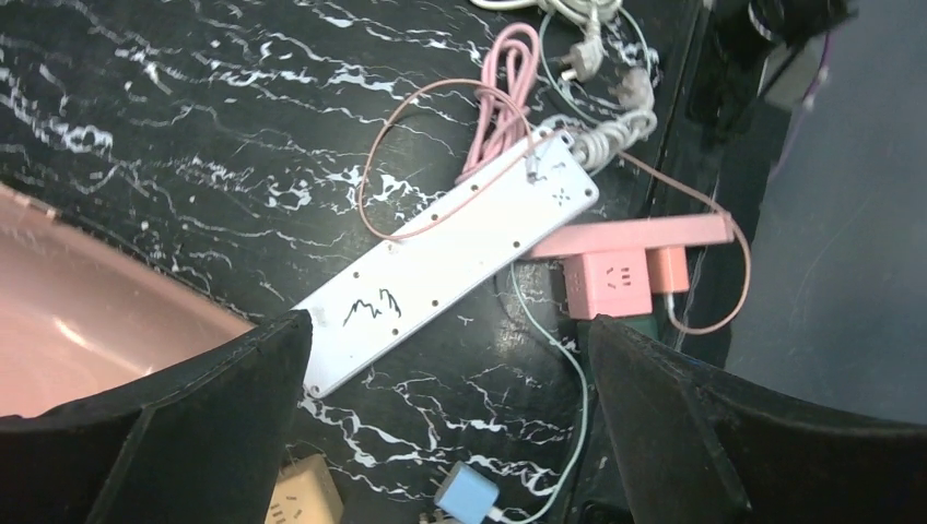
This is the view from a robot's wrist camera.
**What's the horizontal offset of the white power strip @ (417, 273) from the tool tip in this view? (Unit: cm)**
3.0 cm to the left

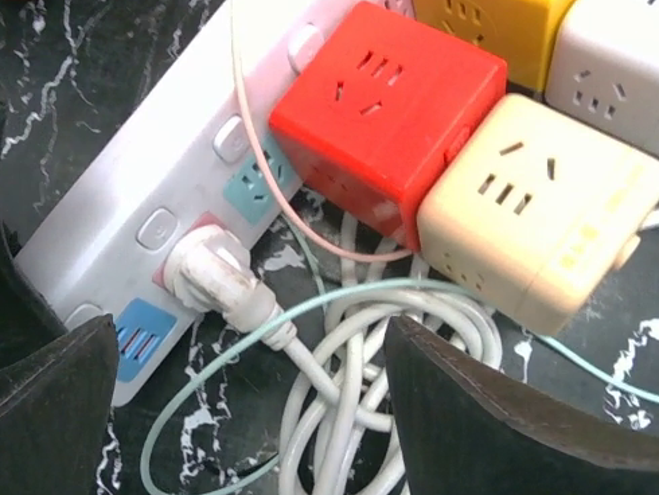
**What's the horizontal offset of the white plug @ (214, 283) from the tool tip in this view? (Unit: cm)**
1.2 cm to the left

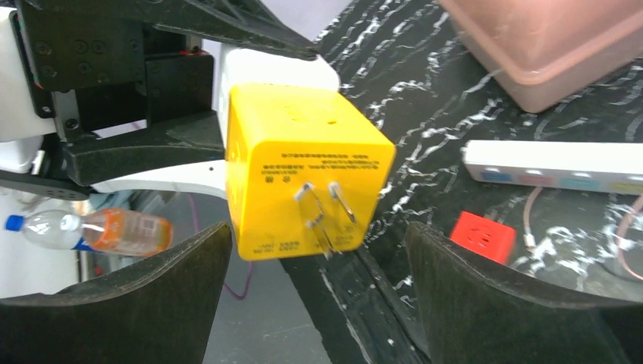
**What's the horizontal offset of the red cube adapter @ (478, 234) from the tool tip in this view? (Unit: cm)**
18.2 cm to the right

